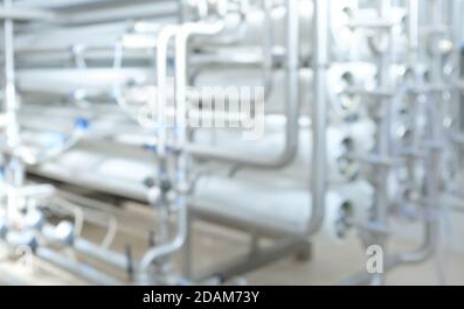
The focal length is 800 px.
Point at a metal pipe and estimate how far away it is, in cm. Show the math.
Position in the image: (179, 142)
Edges: (144, 280), (195, 23)
Span in the image = sqrt((195 - 144)^2 + (280 - 23)^2) = 262 px
Actual span: about 136.3 cm
Distance from the camera = focal length * actual span / span in the image = 800 * 136.3 / 262 = 416.2 cm
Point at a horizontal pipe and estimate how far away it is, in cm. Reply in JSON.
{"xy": [2, 13], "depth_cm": 475.9}
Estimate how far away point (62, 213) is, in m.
5.754
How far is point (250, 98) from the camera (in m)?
4.219
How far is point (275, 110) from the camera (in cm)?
429.4
